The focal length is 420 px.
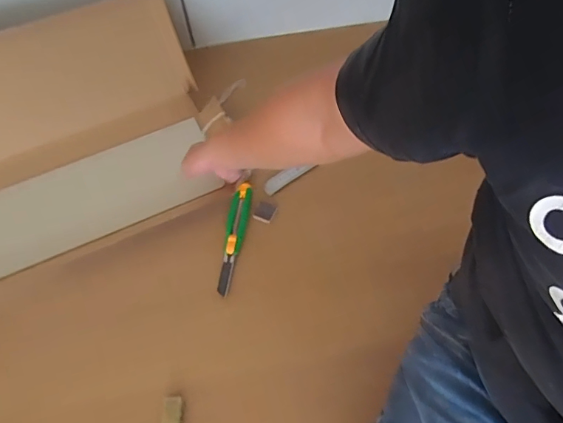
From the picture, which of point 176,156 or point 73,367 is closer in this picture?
point 73,367

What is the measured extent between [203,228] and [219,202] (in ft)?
0.180

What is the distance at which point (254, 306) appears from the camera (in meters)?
0.673

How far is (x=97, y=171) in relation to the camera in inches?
31.90

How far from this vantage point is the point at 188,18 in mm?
880

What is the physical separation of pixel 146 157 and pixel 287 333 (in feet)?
1.440

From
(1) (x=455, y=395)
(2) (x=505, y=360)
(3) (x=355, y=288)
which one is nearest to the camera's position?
(2) (x=505, y=360)

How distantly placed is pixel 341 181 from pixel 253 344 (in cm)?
30.9

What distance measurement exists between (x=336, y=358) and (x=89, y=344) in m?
0.391

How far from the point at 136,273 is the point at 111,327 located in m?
0.094

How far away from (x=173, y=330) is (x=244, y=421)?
0.570 ft

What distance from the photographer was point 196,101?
921mm

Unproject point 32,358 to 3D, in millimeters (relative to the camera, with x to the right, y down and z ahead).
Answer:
(-394, 232, 667)

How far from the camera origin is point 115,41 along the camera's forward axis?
31.54 inches

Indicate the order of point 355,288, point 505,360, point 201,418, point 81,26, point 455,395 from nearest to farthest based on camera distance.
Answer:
point 505,360 < point 455,395 < point 201,418 < point 355,288 < point 81,26

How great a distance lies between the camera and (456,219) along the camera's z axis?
0.702m

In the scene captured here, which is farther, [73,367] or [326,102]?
[73,367]

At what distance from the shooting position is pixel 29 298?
27.30 inches

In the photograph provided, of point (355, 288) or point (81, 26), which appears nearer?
point (355, 288)

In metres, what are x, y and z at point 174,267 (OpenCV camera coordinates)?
(-0.182, 0.095, 0.719)

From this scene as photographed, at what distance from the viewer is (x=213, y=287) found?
711 millimetres

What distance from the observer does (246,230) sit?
2.463 ft

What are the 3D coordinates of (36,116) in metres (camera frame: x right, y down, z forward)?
(-0.479, -0.186, 0.825)
